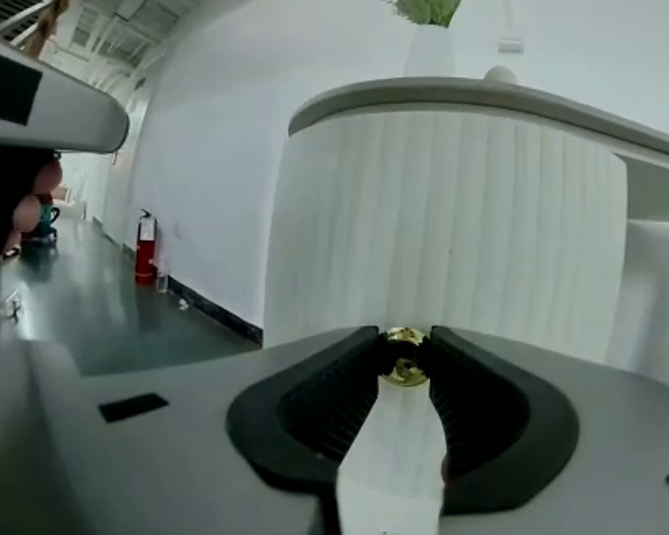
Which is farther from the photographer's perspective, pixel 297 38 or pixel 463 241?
pixel 297 38

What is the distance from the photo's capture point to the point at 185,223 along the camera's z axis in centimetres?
150.2

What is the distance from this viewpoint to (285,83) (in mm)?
1006

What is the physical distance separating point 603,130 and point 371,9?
3.963ft

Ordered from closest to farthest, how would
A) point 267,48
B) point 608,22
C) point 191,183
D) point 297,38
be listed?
1. point 608,22
2. point 297,38
3. point 267,48
4. point 191,183

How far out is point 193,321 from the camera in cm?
141.6

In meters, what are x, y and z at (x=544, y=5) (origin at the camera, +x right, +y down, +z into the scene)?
(0.713, -0.938, 0.363)

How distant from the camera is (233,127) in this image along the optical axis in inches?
47.89

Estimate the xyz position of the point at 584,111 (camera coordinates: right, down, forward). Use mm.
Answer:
(197, -119, 108)

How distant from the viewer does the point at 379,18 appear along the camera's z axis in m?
0.72

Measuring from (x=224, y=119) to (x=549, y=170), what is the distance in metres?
1.58

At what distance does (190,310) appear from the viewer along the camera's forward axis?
1.51m

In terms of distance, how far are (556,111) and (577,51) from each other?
0.86 m

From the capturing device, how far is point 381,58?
74.2 cm

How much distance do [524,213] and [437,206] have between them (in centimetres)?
4.8

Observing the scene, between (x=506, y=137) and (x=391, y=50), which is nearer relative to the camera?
(x=506, y=137)

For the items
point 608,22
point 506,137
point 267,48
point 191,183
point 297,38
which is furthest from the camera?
point 191,183

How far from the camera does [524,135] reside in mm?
91

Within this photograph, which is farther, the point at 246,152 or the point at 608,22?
the point at 246,152

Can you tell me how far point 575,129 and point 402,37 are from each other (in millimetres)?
962

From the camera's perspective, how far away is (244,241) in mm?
1201

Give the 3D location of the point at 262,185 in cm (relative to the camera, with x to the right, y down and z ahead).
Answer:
(-33.5, -35.7, 110.8)

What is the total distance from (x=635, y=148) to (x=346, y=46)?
113.4cm
